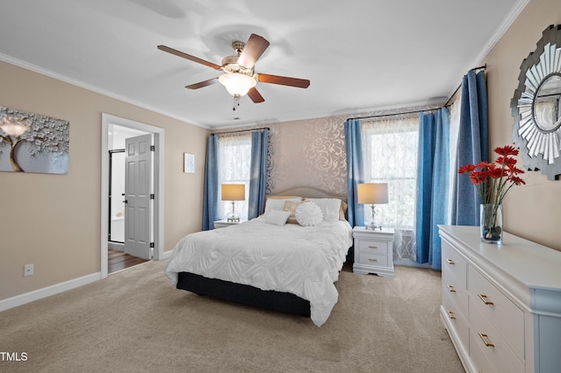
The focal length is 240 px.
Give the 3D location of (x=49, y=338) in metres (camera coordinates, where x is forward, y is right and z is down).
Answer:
(1.98, -1.88, 1.24)

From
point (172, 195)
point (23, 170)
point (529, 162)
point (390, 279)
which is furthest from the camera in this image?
point (172, 195)

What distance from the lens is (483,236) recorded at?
1537 mm

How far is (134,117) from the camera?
379 cm

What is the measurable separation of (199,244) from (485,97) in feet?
10.4

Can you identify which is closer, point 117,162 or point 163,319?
point 163,319

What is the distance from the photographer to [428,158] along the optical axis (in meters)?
3.62

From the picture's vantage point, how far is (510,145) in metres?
1.89

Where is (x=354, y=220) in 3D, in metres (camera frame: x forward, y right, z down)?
(3.98, 1.22, 0.56)

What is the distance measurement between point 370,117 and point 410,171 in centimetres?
107

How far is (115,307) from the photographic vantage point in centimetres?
251

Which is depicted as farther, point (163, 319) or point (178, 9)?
point (163, 319)

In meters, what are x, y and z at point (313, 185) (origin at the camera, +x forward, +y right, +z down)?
(4.43, 0.61, -0.02)

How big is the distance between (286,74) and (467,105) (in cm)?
195

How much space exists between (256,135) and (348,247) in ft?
8.86

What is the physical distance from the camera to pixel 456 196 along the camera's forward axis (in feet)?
9.05

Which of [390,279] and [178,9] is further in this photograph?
[390,279]

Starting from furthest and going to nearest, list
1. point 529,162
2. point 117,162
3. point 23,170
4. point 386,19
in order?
point 117,162 → point 23,170 → point 386,19 → point 529,162

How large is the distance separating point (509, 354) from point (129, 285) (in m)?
3.61

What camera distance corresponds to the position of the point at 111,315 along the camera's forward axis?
2353mm

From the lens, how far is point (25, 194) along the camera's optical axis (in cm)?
263

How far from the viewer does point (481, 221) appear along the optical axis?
156 cm

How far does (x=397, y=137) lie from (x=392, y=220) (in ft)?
4.43
